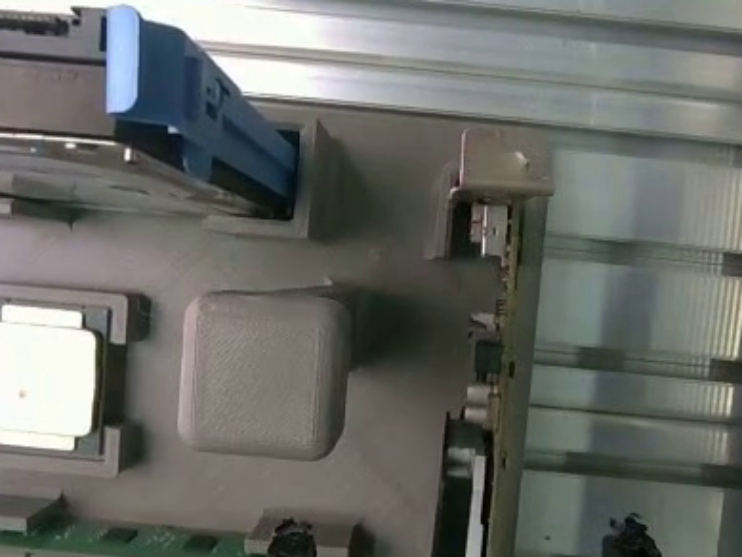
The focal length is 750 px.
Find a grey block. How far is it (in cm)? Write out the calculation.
Location: (264, 357)
Edge pixels: (182, 368), (346, 378)
Size in pixels = √((346 − 182)² + (378 − 368)²) = 164 px
Actual size ≈ 2.9 cm
Depth = focal length × actual size / size in pixels = 750 × 2.9 / 164 = 13.3 cm
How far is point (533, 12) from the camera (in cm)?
27.1
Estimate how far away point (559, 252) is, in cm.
27.7
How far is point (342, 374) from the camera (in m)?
0.138
